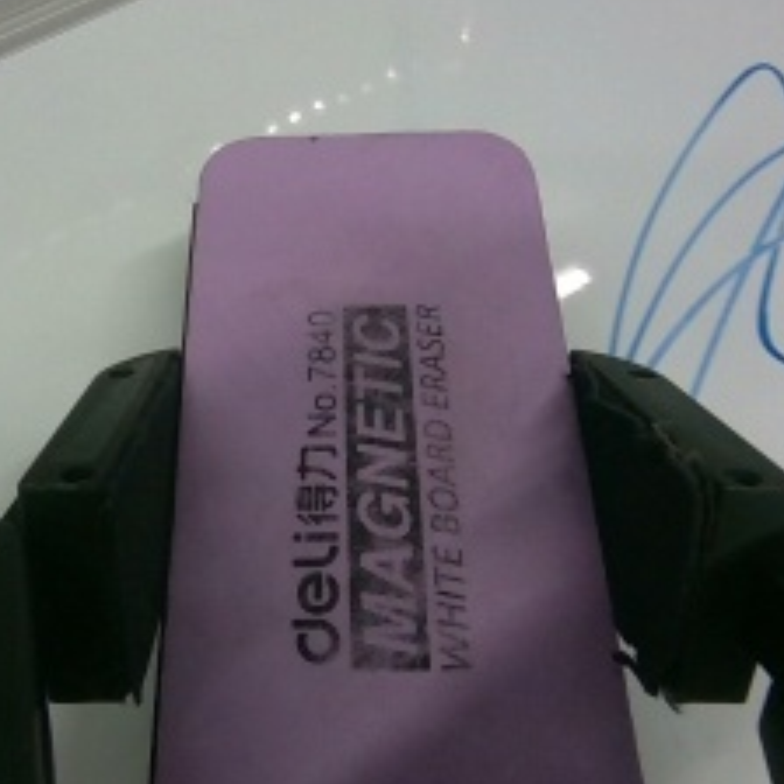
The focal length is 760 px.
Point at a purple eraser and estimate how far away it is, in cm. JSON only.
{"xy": [390, 673], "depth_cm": 7.4}
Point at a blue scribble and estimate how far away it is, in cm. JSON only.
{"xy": [782, 229], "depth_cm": 13.8}
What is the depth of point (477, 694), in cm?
7.3
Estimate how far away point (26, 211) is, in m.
0.148
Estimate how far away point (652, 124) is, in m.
0.151
